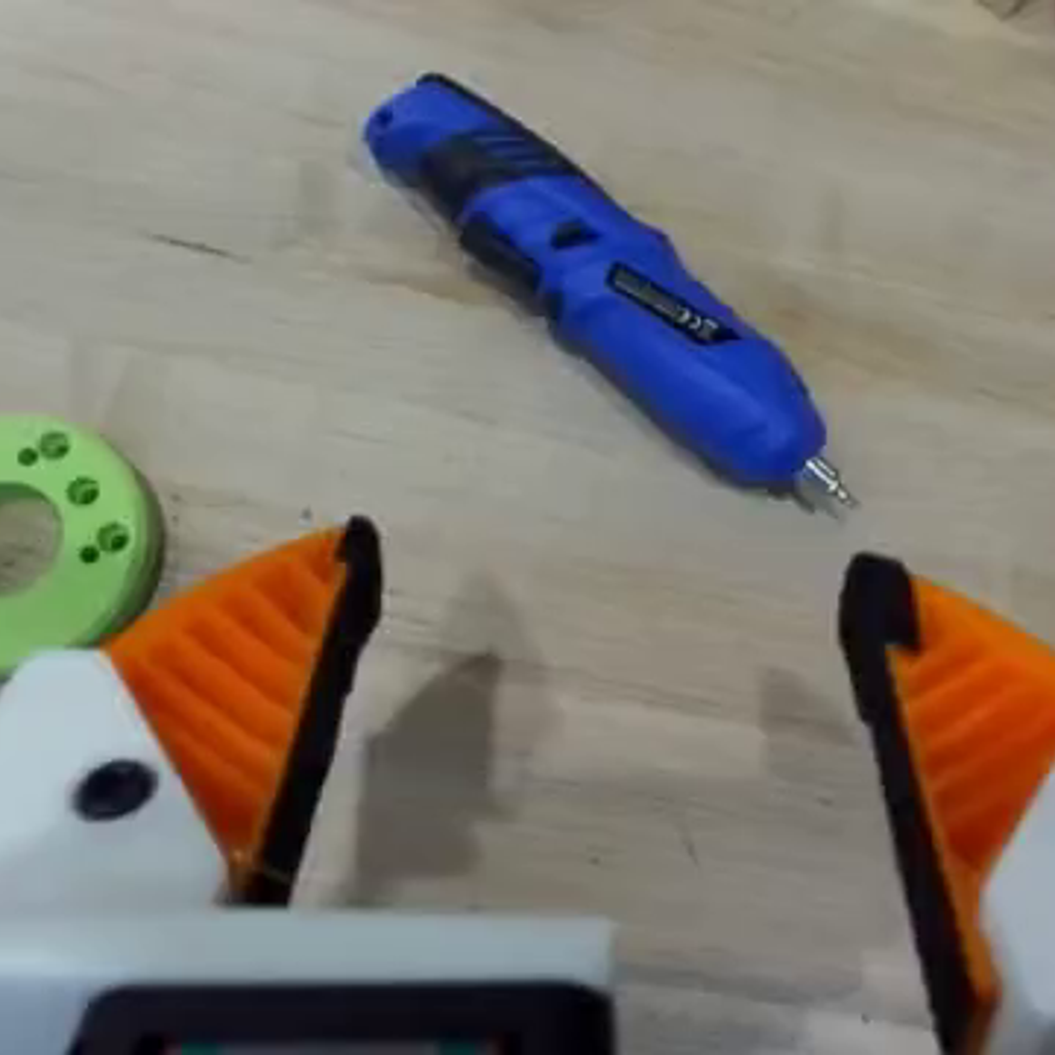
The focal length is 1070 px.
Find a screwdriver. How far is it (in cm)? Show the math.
Position in the image: (596, 279)
Endpoints: (403, 91), (842, 509)
Apparent size = √((842 - 403)² + (509 - 91)²) = 606 px
Physical size ≈ 22.4 cm
Distance from the camera = focal length · physical size / apparent size = 1070 · 22.4 / 606 = 39.6 cm
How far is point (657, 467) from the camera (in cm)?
40.0
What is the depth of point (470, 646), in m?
0.373
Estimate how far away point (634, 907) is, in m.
0.356
